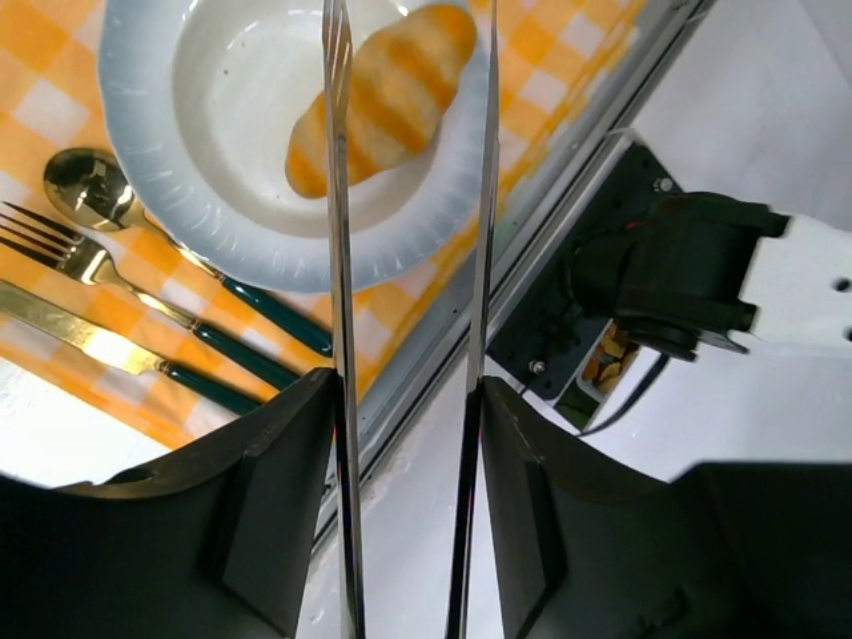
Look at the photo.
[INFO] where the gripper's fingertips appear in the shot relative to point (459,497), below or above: above
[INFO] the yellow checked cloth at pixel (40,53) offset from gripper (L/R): 19 cm left
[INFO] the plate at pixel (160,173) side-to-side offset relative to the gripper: 13 cm left
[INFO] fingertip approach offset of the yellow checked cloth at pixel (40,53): 18 cm
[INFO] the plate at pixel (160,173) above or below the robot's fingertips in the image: above
